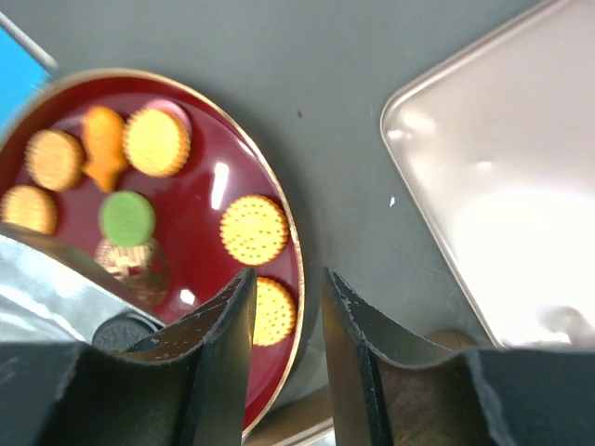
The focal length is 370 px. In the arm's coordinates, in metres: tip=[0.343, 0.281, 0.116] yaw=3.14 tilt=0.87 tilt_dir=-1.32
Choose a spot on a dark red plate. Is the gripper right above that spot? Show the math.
Dark red plate: at (226, 169)
Where the gripper would land: (332, 250)
Gap right in the image ≈ -0.076 m
Gap up in the image ≈ 0.056 m
Image right, in the arm's axes = (cos(yaw), sin(yaw)) = (cos(3.14), sin(3.14)) = (-1.000, 0.002)
Image up, in the arm's axes = (-sin(yaw), cos(yaw)) = (-0.002, -1.000)
Move = gap right · image right + gap up · image up = -0.076 · (-1.000, 0.002) + 0.056 · (-0.002, -1.000) = (0.076, -0.056) m
Target = tip + move = (0.343, 0.281) + (0.076, -0.056) = (0.419, 0.225) m
Distance to move = √(0.076² + (-0.056)²) = 0.094 m
Lined up (within 0.02 m)? 0.094 ≥ 0.02, so no
